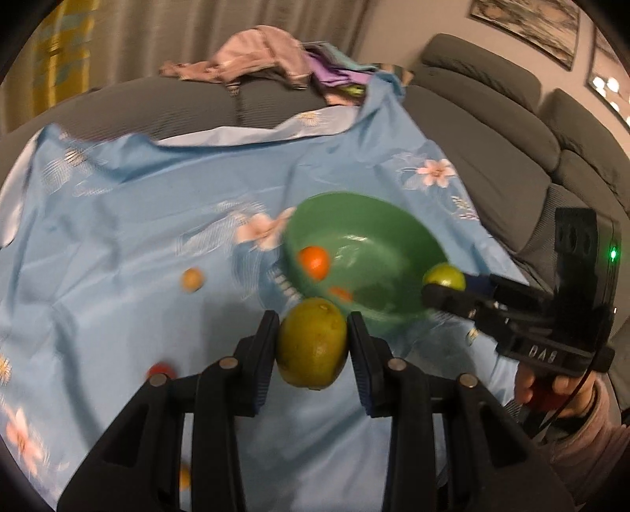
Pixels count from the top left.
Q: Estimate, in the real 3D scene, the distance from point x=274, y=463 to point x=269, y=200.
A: Around 38.0cm.
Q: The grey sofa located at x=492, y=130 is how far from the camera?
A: That's 62.7cm.
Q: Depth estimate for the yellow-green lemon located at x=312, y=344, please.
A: Estimated at 9.4cm.
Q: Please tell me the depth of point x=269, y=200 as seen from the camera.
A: Looks like 40.6cm.
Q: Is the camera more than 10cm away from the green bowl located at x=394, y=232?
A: yes
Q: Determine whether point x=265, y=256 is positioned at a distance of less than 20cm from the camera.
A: no
